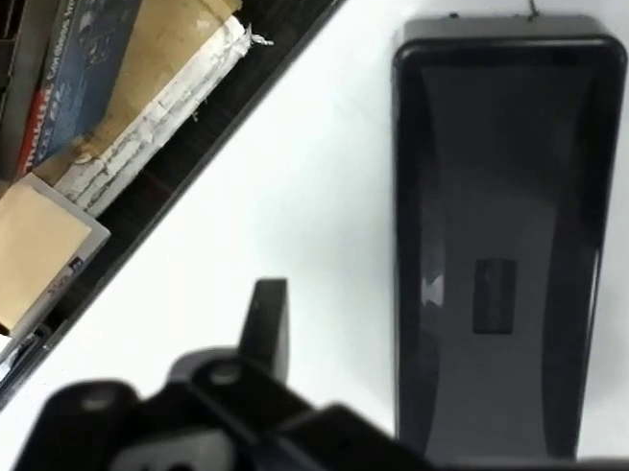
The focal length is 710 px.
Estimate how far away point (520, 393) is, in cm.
18.1
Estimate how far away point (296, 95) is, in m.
0.176
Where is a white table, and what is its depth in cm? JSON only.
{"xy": [308, 195], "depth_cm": 18.7}
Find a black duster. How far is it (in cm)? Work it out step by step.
Pixel: (501, 195)
Edge pixels: (395, 239), (603, 239)
Size in pixels = 603 − 395 = 208 px
Physical size ≈ 4.8 cm
Depth = focal length × physical size ÷ size in pixels = 710 × 4.8 ÷ 208 = 16.4 cm
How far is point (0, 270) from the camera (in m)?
0.910
